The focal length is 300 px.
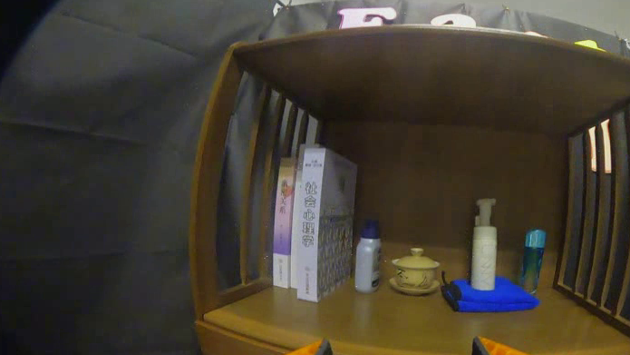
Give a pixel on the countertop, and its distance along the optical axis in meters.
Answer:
(393, 323), 0.315 meters

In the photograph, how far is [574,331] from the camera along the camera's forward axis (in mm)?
207

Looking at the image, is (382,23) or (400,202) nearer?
(400,202)

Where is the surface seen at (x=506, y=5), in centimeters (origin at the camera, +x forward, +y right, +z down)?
(105.8, 85.8, -109.5)

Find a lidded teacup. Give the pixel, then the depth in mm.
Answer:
[416,272], 416 mm

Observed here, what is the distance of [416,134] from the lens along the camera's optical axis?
1.876ft

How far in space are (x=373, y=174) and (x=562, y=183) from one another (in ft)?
1.293

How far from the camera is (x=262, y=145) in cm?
43.9

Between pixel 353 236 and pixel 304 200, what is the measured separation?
20.6 cm

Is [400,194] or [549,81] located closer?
[549,81]

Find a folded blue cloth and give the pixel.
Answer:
(491, 296)

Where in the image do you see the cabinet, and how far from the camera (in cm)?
[439, 196], 53.4 cm

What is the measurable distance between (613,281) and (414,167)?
1.417ft

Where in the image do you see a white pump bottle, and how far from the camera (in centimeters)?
(484, 246), 41.2 centimeters

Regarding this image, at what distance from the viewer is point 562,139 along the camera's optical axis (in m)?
0.445

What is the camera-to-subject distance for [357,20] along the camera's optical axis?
47.42 inches

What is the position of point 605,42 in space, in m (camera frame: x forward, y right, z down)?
(0.791, 1.324, -0.910)

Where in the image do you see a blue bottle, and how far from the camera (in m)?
[532, 260], 0.368 m

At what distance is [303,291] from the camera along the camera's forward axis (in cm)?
39.7

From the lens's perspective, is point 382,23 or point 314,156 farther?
point 382,23

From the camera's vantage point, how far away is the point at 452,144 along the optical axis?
54.1 cm

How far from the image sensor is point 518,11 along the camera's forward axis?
3.352ft

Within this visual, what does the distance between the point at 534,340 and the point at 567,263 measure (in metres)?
0.285
